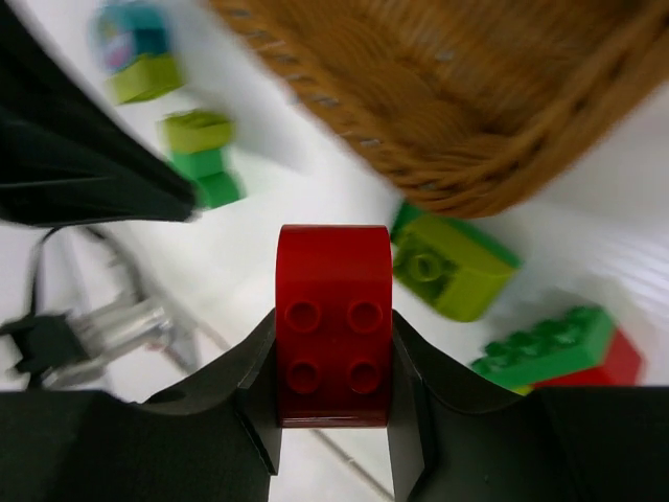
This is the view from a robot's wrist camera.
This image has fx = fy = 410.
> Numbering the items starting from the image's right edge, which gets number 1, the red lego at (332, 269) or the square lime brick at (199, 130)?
The red lego
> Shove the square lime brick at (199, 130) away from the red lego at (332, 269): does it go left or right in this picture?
Left
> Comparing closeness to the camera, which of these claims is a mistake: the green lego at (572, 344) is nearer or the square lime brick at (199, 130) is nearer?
The square lime brick is nearer
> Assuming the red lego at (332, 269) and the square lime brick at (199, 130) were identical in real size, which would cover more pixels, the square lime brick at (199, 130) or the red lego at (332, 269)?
The red lego
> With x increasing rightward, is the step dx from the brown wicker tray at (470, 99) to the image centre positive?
No
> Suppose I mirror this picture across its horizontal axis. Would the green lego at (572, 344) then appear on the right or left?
Right
